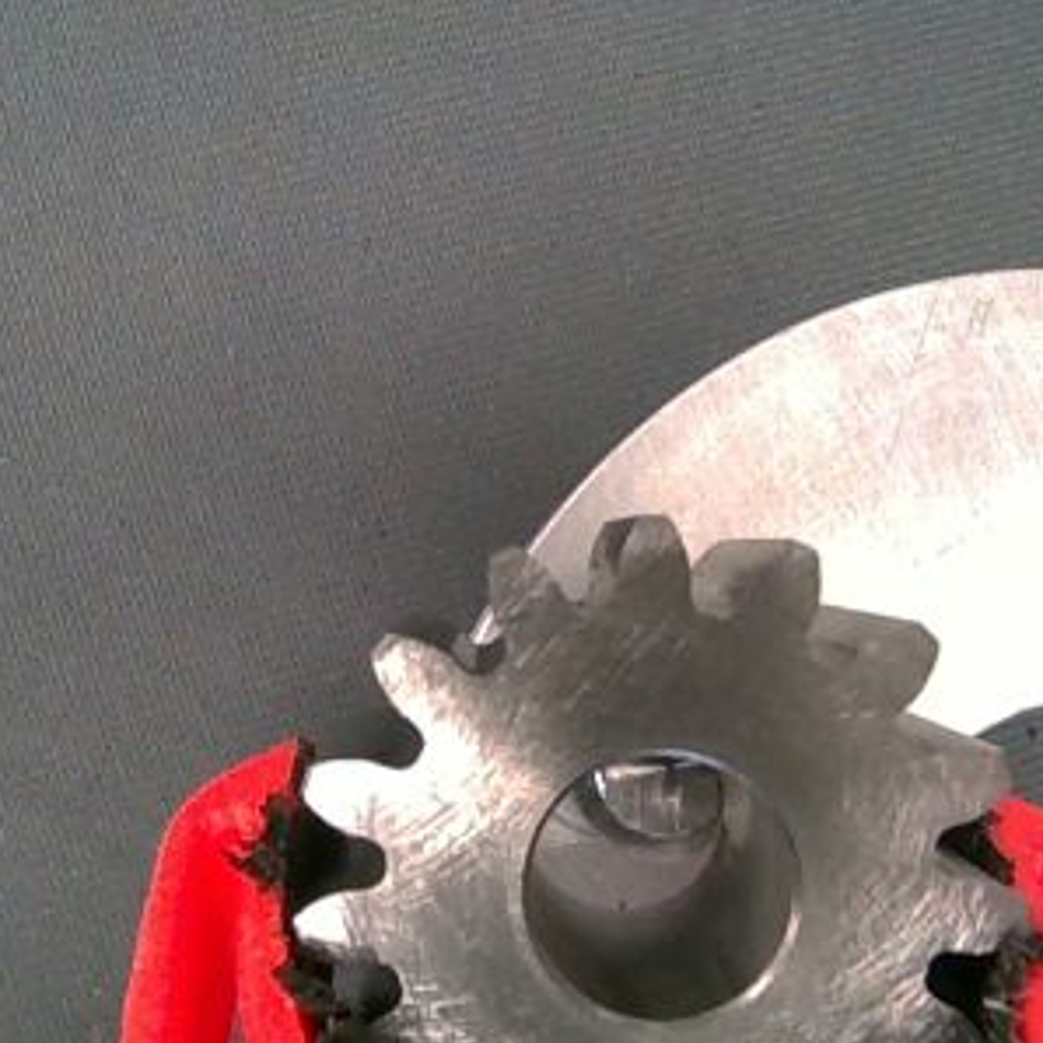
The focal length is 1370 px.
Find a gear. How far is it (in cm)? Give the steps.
Position in the image: (663, 911)
Opposite edges: (385, 1042), (943, 729)
Apparent size = √((943 - 385)² + (1042 - 729)²) = 640 px
Actual size ≈ 3.7 cm
Distance = focal length × actual size / apparent size = 1370 × 3.7 / 640 = 7.9 cm
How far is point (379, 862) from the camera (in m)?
0.079
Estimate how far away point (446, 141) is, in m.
0.136
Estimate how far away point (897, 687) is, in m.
0.079
